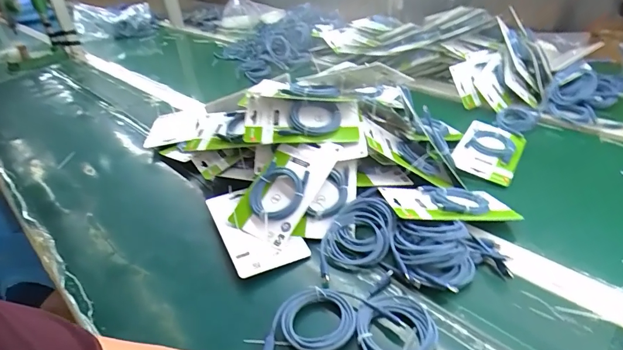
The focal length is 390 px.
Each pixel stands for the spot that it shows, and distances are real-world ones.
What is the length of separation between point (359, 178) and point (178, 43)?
1.385 metres

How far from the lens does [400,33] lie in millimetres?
1015

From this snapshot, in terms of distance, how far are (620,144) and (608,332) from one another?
0.456 metres

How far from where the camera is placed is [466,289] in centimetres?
46.9

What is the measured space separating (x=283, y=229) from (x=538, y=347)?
0.325m

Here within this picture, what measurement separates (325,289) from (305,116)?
0.273 metres

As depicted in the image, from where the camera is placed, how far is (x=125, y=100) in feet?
3.555

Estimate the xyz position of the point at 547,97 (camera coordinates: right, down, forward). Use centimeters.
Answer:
(50.7, -16.7, 84.0)

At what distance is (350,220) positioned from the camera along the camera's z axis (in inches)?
21.63

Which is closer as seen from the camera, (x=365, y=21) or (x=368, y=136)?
(x=368, y=136)

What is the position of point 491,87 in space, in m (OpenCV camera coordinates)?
(0.394, -0.192, 0.855)

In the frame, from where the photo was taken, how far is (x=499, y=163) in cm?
68.4

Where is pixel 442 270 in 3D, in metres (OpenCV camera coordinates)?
(0.160, 0.117, 0.477)

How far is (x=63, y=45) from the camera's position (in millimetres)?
1484

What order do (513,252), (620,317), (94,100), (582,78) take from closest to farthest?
(620,317)
(513,252)
(582,78)
(94,100)

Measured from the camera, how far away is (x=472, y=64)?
88.5 centimetres

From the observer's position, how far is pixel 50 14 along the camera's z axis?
1492mm

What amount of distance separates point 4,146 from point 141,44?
799 millimetres

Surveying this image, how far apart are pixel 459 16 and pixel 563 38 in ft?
1.314

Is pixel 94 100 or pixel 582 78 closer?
pixel 582 78

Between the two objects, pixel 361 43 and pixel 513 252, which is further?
pixel 361 43

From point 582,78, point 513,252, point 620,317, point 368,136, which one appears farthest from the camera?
point 582,78

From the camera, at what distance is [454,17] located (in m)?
0.939
